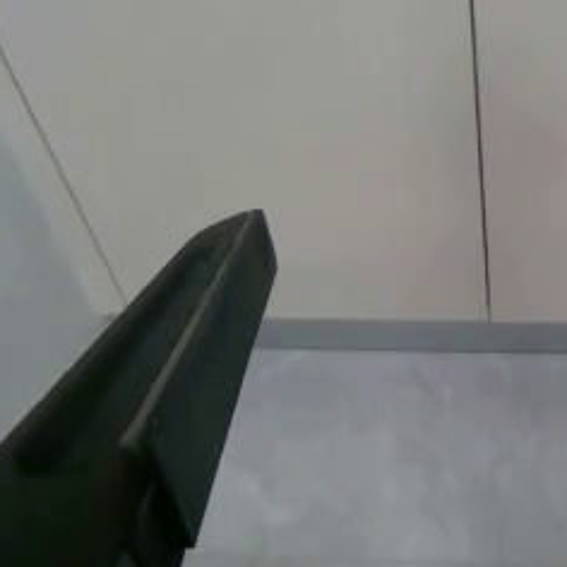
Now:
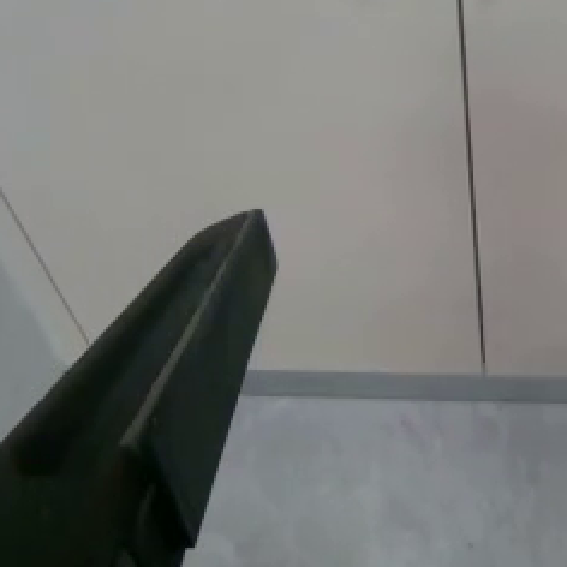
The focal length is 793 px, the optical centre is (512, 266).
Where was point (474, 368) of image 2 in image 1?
[480, 314]
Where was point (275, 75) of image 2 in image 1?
[301, 30]
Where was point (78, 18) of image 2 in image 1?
out of view
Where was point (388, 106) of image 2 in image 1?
[403, 59]
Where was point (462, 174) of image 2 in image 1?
[470, 123]
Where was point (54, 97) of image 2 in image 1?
[100, 52]
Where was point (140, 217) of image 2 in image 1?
[174, 167]
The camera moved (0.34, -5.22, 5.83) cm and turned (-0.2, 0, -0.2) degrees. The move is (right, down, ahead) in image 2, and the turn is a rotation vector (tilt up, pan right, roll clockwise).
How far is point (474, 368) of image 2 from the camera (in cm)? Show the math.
Match in image 1: (480, 314)
Lens distortion: small
With the camera's turn undone = (480, 314) rotated by (0.2, 0, 0.2) degrees = (480, 311)
Parallax in y = 311 - 368 = -57 px
Pixels from centre = 311 - 266 = 45 px
Depth = (focal length × move down - pixels from centre × move ahead) / parallax = (793 × (-5.22) - 45 × 5.83) / (-57) = (-4139.46 - 262.35) / (-57) = -4401.81 / (-57) = 77.2 cm
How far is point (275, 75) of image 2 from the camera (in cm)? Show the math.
Match in image 1: (301, 30)
Lens distortion: small
With the camera's turn undone = (301, 30) rotated by (0.2, 0, 0.2) degrees = (302, 26)
Parallax in y = 26 - 75 = -49 px
Pixels from centre = 26 - 266 = -240 px
Depth = (focal length × move down - pixels from centre × move ahead) / parallax = (793 × (-5.22) - (-240) × 5.83) / (-49) = (-4139.46 - (-1399.2)) / (-49) = -2740.26 / (-49) = 55.9 cm
